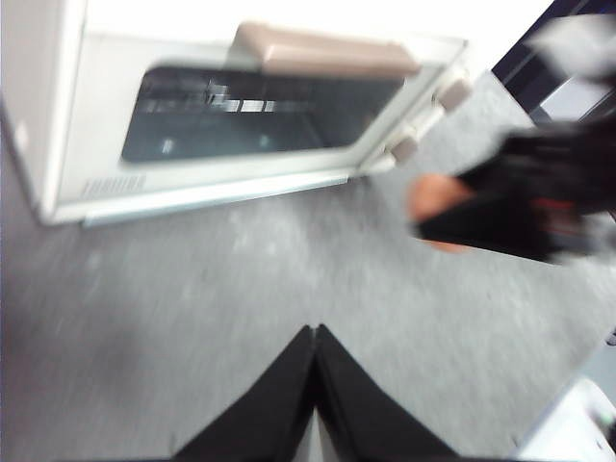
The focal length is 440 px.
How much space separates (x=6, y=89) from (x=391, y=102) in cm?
29.1

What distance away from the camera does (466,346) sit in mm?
461

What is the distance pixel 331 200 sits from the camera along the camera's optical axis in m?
0.480

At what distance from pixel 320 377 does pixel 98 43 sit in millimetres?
179

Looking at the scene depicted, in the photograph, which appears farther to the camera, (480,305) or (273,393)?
(480,305)

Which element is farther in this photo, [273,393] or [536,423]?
[536,423]

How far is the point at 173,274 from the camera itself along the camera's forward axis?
34.0 centimetres

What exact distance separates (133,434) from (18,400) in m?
0.067

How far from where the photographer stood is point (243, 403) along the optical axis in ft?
0.268

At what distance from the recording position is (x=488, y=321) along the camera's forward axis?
500 mm

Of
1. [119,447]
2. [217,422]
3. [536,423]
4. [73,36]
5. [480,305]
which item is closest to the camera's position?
[217,422]

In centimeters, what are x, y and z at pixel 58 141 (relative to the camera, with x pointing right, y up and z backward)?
(-13.5, 4.7, -23.0)

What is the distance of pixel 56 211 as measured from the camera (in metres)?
0.282

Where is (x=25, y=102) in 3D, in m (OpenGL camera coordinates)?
(-0.164, 0.073, -0.249)

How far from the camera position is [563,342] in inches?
21.71

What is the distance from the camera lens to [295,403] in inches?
3.40

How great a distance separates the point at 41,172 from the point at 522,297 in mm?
536
